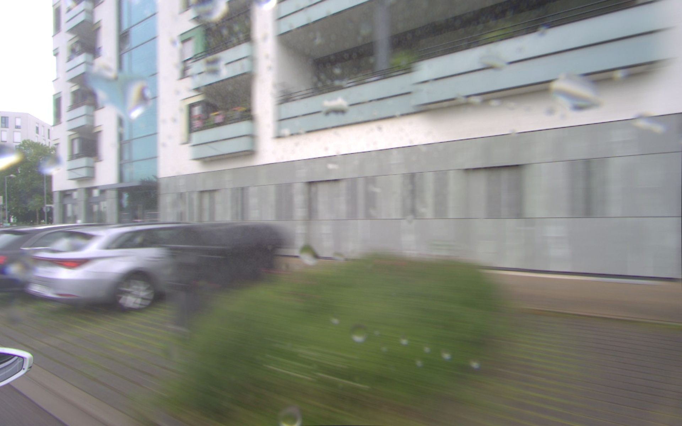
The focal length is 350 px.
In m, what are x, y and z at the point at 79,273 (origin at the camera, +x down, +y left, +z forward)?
(0.78, 3.99, 5.31)

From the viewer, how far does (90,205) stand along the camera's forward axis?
68.1ft

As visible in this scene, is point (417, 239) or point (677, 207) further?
point (417, 239)

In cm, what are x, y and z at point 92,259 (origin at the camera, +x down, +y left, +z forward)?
(59, 384, 538)

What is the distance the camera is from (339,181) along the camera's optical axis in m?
11.3

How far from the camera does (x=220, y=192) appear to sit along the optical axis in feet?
46.8

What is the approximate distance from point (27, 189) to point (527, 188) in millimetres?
85122

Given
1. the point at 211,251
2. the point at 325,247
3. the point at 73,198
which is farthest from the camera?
the point at 73,198

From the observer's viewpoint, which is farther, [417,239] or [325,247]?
[325,247]

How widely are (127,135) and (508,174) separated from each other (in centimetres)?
1897

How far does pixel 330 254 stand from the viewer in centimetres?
1152

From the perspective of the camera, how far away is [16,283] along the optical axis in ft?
21.2

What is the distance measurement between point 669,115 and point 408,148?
18.1 ft

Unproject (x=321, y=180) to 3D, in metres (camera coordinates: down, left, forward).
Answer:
(-1.23, 0.65, 11.54)

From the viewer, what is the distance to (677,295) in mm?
6084

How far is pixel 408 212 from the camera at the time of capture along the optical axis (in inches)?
394

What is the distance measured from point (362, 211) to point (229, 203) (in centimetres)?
607

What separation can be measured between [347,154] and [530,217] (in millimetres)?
5403

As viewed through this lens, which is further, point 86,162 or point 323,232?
point 86,162

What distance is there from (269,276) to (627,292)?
21.2 ft

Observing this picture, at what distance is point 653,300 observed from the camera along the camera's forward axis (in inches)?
229

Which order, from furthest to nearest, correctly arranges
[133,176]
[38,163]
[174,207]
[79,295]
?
[38,163] > [133,176] > [174,207] > [79,295]

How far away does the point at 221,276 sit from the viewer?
383 cm
